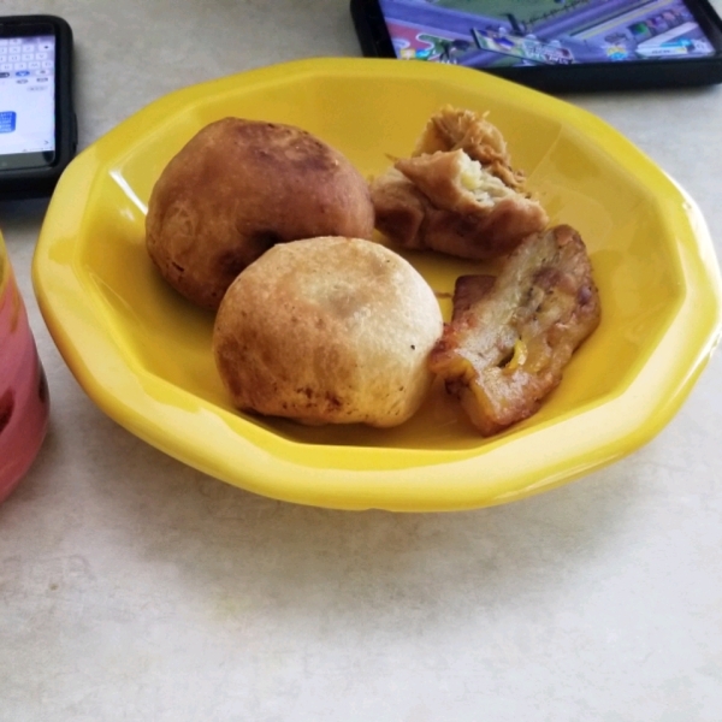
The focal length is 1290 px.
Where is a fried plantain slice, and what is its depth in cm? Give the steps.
Pixel: (519, 329)
Edges: (466, 410), (576, 232)
Size in the image = √((576 - 466)² + (410 - 232)²) = 209 px
Physical size ≈ 7.0 cm
Distance = focal length × physical size / size in the image = 1290 × 7.0 / 209 = 43.2 cm
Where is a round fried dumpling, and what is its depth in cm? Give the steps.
Pixel: (329, 333)
Edges: (213, 333), (439, 333)
Size in the image = 439 - 213 = 226 px
Physical size ≈ 6.8 cm
Distance = focal length × physical size / size in the image = 1290 × 6.8 / 226 = 38.8 cm
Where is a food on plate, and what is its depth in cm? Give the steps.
Pixel: (247, 202)
Edges: (148, 238), (350, 164)
Size in the image = √((350 - 148)² + (238 - 164)²) = 215 px
Physical size ≈ 7.0 cm
Distance = focal length × physical size / size in the image = 1290 × 7.0 / 215 = 42.0 cm
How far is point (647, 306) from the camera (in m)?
0.43
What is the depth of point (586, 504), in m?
0.40
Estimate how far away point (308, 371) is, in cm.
38.4
